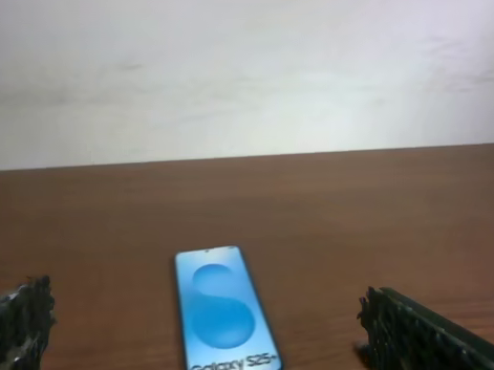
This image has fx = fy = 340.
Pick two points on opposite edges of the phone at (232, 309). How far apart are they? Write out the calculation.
Actual span ≈ 7.5 cm
Opposite edges: (181, 316), (260, 306)
Span in pixels = √((260 - 181)² + (316 - 306)²) = 80 px
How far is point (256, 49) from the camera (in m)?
0.570
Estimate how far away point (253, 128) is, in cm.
63.4
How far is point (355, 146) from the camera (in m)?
0.675
